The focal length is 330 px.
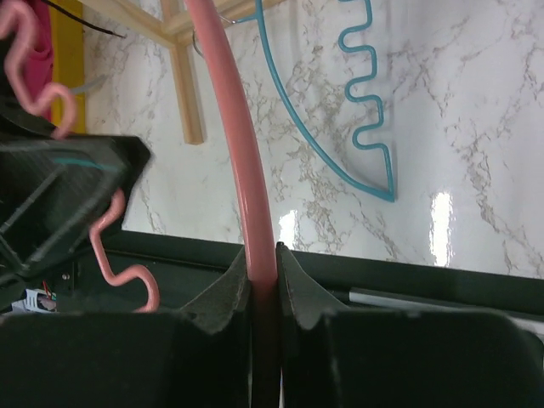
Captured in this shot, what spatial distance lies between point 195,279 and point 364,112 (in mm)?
298

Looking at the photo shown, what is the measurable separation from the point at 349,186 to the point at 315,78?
0.127 meters

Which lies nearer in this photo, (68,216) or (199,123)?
(68,216)

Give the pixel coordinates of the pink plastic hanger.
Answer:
(234, 127)

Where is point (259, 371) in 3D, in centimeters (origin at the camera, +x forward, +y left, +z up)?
(9.6, 0.3, -4.8)

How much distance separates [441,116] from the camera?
1.059 ft

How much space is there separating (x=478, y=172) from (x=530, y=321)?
5.66 inches

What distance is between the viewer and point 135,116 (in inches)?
18.90

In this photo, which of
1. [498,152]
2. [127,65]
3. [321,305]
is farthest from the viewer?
[127,65]

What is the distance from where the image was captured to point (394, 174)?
0.343m

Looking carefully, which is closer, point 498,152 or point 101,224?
point 101,224

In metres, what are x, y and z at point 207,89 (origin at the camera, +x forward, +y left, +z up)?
(0.429, 0.081, 0.149)

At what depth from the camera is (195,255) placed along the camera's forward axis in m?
0.451

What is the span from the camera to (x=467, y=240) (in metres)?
0.318

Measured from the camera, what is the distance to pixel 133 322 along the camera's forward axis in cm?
3.4

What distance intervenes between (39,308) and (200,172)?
420 mm

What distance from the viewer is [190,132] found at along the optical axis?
41.9 cm

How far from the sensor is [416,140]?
333 millimetres
